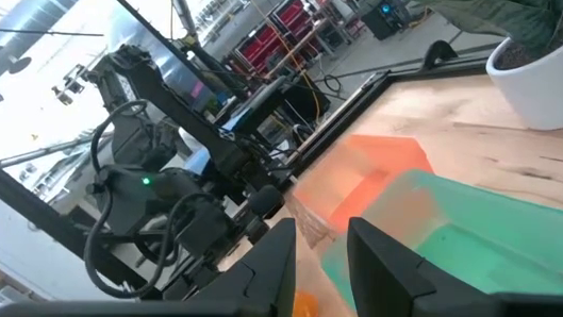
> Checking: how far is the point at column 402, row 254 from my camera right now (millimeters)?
Looks like 75 millimeters.
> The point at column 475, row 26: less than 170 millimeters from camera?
No.
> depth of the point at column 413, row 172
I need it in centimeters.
The point at column 413, row 172 sits about 32.0 centimeters away.
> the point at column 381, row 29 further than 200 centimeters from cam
Yes.
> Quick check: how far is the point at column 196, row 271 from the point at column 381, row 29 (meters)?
Around 4.187 meters, point to point.
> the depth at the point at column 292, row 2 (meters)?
It's 3.898 meters away.
